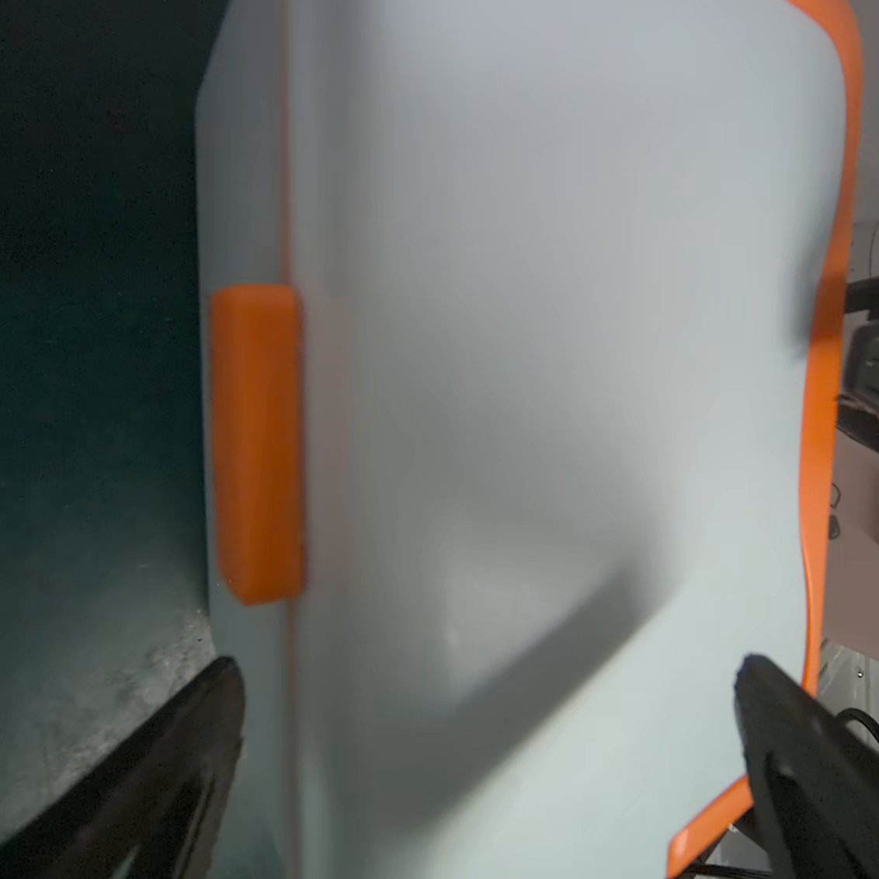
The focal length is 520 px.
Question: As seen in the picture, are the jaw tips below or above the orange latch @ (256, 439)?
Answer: below

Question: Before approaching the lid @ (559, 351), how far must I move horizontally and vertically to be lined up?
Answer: 0.5 in to the right / 2.2 in up

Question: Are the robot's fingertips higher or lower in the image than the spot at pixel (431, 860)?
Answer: higher

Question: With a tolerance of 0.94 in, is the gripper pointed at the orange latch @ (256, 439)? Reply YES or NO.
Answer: NO

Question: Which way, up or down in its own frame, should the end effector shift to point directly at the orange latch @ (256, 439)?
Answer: up

